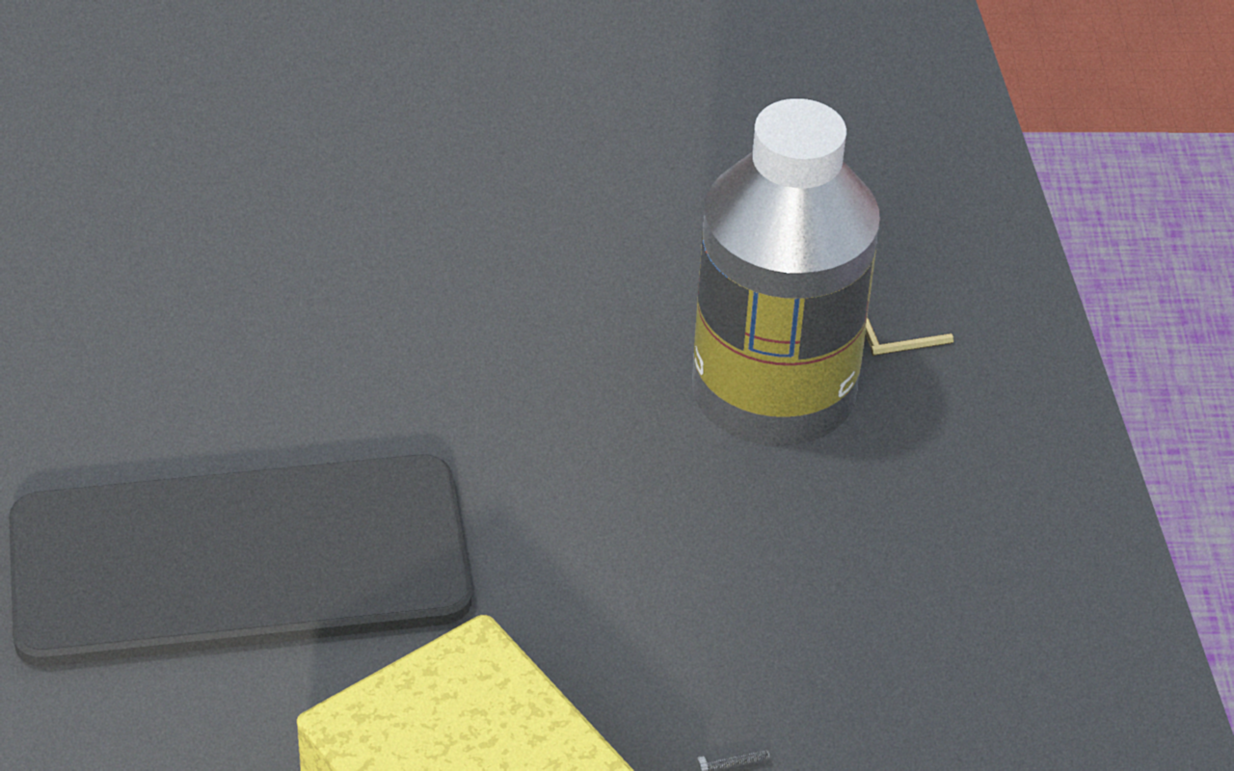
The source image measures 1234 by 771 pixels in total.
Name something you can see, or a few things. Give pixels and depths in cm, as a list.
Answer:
- bottle (785,281): 100.0 cm

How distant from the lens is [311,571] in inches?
39.33

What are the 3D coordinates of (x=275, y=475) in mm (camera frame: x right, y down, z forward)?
(-117, 31, 1028)

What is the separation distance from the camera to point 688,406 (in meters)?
1.069

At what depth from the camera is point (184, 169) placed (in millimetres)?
1148

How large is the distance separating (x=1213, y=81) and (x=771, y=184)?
1.257 m

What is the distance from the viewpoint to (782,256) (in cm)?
99.6

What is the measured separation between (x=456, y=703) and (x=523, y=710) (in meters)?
0.021

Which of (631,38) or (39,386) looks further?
(631,38)

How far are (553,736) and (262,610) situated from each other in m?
0.124

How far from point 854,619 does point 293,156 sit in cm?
30.4

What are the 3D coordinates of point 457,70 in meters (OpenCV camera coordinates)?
(-0.064, -0.125, 1.193)

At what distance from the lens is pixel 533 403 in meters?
1.068

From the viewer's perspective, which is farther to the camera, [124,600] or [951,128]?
[951,128]

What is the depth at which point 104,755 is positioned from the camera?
954 millimetres

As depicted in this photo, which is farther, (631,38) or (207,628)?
(631,38)

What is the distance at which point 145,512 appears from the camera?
1015 mm

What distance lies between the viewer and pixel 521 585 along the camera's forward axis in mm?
1009
